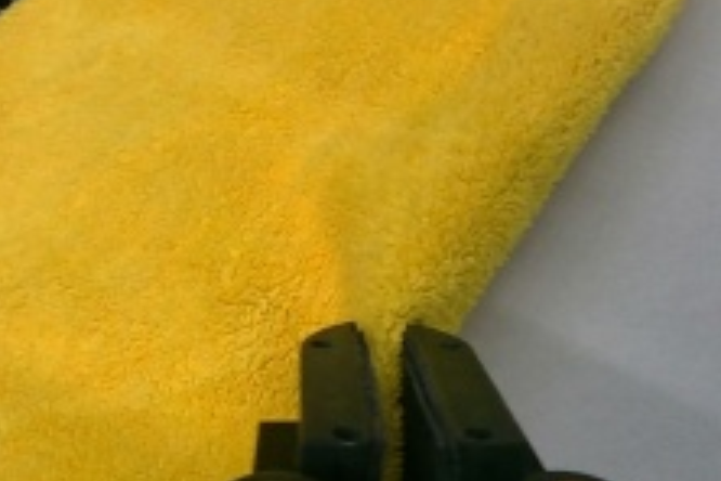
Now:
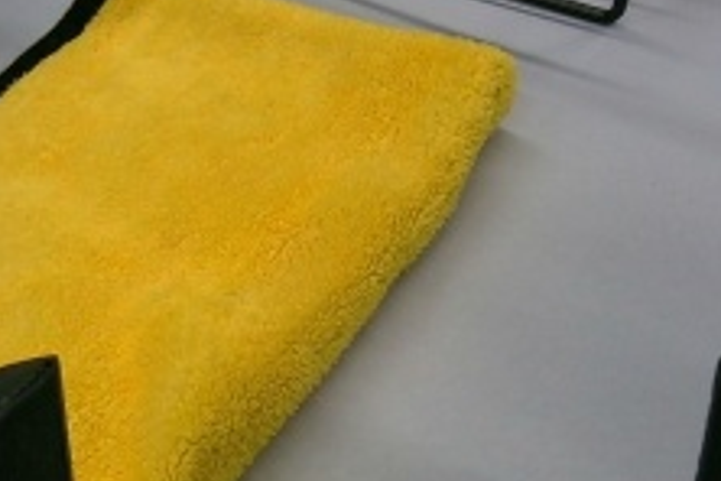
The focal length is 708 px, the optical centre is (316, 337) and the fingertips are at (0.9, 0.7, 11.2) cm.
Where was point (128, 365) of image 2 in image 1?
[314, 238]
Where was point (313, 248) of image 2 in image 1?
[519, 51]
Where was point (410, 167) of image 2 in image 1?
out of view
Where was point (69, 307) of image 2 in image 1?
[226, 171]
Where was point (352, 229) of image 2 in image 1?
[573, 25]
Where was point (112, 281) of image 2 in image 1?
[268, 136]
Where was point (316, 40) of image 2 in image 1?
out of view
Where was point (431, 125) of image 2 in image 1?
out of view
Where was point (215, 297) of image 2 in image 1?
[400, 133]
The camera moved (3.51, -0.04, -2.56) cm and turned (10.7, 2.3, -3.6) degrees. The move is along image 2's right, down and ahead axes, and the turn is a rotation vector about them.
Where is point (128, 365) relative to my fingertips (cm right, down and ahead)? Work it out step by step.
Same point in image 1: (314, 238)
Lens distortion: small
Corrected for the turn = (314, 238) rotated by (-10.7, -2.3, 3.6) degrees = (288, 370)
Shift in x = 288 − 128 = 160 px
Pixels from centre = 288 − 316 = -28 px
Depth = (focal length × move right − pixels from centre × move ahead) ÷ shift = (708 × 3.51 − (-28) × (-2.56)) ÷ 160 = (2485.08 − 71.68) ÷ 160 = 2413.4 ÷ 160 = 15.1 cm
Right of the camera = (x − centre x) × depth ÷ focal length = (128 − 316) × 15.1 ÷ 708 = -4.0 cm
Down from the camera = (y − centre y) × depth ÷ focal length = (365 − 337) × 15.1 ÷ 708 = 0.6 cm
From the fingertips = (right, down, depth) − fingertips = (-4.0, 0.6, 15.1) − (0.9, 0.7, 11.2) = (-4.9, -0.1, 3.9) cm
If I closed now, would that point be between the fingertips? no
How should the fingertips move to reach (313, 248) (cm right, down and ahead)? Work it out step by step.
Same point in image 1: (519, 51)
Lens distortion: small
Corrected for the turn = (519, 51) rotated by (-10.7, -2.3, 3.6) degrees = (491, 209)
Shift in x = 491 − 313 = 178 px
Pixels from centre = 491 − 316 = 175 px
Depth = (focal length × move right − pixels from centre × move ahead) ÷ shift = (708 × 3.51 − 175 × (-2.56)) ÷ 178 = (2485.08 − (-448)) ÷ 178 = 2933.08 ÷ 178 = 16.5 cm
Right of the camera = (x − centre x) × depth ÷ focal length = (313 − 316) × 16.5 ÷ 708 = -0.1 cm
Down from the camera = (y − centre y) × depth ÷ focal length = (248 − 337) × 16.5 ÷ 708 = -2.1 cm
From the fingertips = (right, down, depth) − fingertips = (-0.1, -2.1, 16.5) − (0.9, 0.7, 11.2) = (-1.0, -2.8, 5.3) cm
If I closed now, would that point be between the fingertips? no
